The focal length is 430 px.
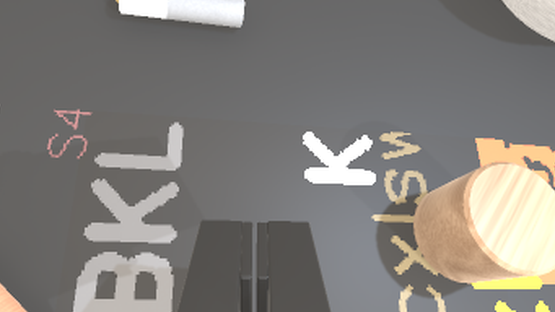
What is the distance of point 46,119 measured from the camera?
0.440 ft

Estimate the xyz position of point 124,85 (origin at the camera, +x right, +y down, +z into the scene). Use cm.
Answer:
(-5.3, -2.4, 14.4)

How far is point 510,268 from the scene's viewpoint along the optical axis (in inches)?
4.75

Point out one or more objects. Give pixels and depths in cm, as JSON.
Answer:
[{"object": "cylinder", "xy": [492, 225], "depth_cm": 12.3}, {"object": "battery", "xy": [179, 5], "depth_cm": 14.9}]

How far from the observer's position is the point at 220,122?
0.484ft

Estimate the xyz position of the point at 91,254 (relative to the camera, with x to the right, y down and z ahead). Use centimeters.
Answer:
(-5.5, 2.9, 12.4)

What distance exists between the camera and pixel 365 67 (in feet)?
0.555

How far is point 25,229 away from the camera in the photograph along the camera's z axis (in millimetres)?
122

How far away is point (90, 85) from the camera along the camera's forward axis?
0.141 meters

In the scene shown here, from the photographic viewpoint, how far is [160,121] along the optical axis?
0.143 metres

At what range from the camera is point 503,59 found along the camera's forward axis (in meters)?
0.186
